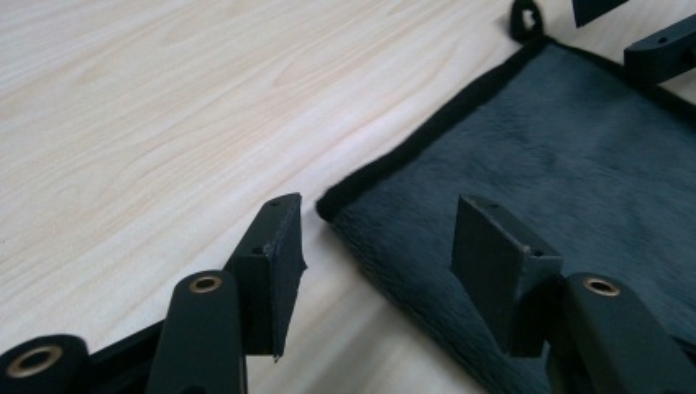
- point-to-point distance the point at <439, 214>–the plush cloth at <575, 164>: 0.080m.
- the point at <675, 243> distance from viewpoint: 0.148m.
- depth margin the plush cloth at <575, 164> over the point at <509, 361>: 0.070m.
- camera depth of the point at <439, 214>: 0.140m.
- viewer distance to the point at <483, 135>: 0.173m.
